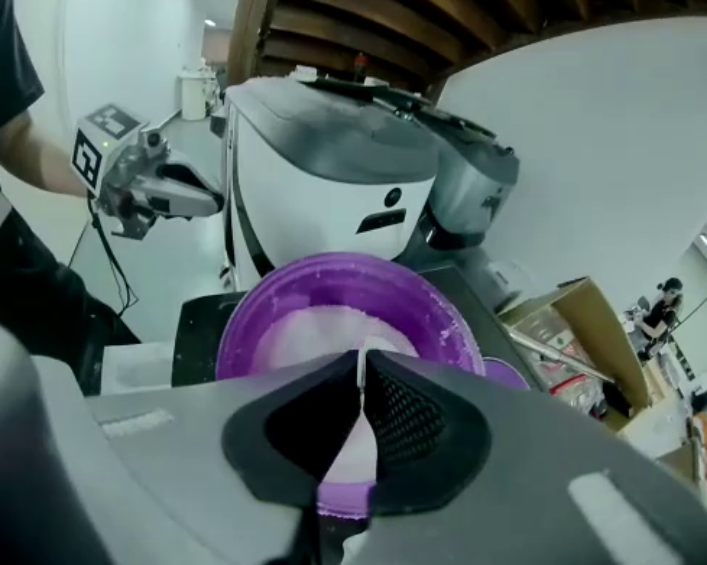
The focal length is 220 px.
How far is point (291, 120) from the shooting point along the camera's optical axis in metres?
0.305

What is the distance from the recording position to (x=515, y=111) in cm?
77.0

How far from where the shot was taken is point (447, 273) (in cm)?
45.0

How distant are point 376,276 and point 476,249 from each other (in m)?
1.118

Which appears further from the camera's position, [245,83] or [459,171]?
[459,171]

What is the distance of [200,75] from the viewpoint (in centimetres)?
223.7

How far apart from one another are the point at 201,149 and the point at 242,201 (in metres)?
2.664

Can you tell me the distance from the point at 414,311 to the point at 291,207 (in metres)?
0.320

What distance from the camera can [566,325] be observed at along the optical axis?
0.572 meters

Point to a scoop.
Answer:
(360, 370)

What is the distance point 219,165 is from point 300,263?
260.7 centimetres

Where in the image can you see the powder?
(314, 333)

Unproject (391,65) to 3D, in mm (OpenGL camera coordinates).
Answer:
(243, 1503, -1059)

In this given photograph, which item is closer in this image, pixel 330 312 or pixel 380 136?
pixel 330 312

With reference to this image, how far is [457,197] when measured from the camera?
790 millimetres

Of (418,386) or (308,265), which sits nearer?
(418,386)

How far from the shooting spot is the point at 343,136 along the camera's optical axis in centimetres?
31.4

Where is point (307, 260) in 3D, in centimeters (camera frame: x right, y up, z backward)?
(-3.4, 1.5, -15.7)

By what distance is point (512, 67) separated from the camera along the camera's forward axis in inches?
25.75
